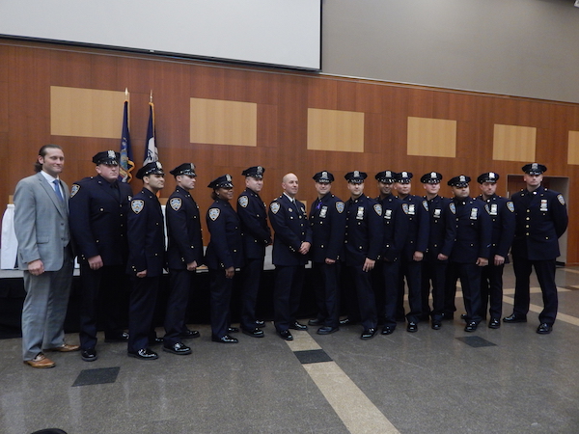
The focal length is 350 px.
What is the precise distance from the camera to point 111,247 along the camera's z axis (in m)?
2.93

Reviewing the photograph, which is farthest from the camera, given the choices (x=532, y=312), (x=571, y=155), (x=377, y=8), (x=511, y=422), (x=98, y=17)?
(x=571, y=155)

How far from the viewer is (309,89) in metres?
6.08

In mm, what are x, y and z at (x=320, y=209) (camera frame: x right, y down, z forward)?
(307, -71, 3471)

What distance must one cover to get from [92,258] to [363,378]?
7.36ft

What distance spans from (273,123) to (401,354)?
4.22 metres

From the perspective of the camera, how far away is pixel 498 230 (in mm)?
3674

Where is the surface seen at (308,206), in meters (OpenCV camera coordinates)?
(0.33, -0.18, 6.12)

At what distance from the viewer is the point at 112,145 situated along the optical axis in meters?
5.25

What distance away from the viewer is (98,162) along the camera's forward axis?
294cm

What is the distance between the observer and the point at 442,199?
3.75 meters

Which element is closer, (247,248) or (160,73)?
(247,248)

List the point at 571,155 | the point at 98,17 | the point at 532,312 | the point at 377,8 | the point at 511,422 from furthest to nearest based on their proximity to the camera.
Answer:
the point at 571,155, the point at 377,8, the point at 98,17, the point at 532,312, the point at 511,422

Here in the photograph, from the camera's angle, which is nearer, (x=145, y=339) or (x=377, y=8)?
(x=145, y=339)

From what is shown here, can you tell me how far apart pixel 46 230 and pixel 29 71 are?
356 centimetres

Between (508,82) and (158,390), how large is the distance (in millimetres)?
8059

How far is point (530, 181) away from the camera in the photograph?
364 centimetres

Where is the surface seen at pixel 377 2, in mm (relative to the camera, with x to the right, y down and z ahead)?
(1577, -3834, 6328)

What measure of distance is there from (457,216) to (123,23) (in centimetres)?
520

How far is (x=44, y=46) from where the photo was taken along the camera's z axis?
4969 mm

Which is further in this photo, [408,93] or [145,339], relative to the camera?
[408,93]

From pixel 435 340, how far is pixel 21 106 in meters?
5.99

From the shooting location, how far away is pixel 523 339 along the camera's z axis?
3307mm
